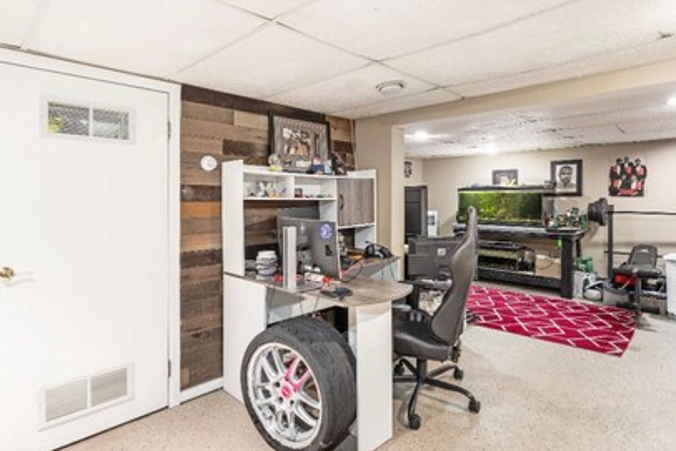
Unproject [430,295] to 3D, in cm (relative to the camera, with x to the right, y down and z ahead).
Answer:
(121, 88, 521)

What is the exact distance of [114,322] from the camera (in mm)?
2822

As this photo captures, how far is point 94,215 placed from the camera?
270 cm

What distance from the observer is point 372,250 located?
145 inches

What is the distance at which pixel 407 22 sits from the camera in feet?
6.04

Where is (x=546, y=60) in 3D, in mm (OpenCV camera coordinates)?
(1254, -986, 2305)

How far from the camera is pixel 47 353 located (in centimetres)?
259

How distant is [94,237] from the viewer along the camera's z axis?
271 centimetres

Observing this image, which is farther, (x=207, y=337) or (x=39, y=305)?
(x=207, y=337)

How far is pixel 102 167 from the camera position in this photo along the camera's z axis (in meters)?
2.72

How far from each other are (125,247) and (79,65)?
44.8 inches

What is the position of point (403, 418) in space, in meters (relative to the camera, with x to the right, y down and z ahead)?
(0.45, 1.27, 2.74)

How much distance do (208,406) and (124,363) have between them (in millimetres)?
647

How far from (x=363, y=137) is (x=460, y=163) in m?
4.32

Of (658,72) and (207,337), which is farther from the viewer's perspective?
(207,337)

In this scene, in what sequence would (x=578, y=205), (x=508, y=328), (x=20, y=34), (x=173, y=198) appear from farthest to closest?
1. (x=578, y=205)
2. (x=508, y=328)
3. (x=173, y=198)
4. (x=20, y=34)

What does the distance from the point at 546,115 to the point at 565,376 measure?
238 cm

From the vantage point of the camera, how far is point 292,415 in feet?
8.16

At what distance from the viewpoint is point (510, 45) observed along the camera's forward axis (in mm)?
2091

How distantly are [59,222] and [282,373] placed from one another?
1580 millimetres

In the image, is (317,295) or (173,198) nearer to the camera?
(317,295)

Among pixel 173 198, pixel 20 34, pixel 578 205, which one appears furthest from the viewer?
pixel 578 205

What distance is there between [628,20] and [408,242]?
2.91 metres
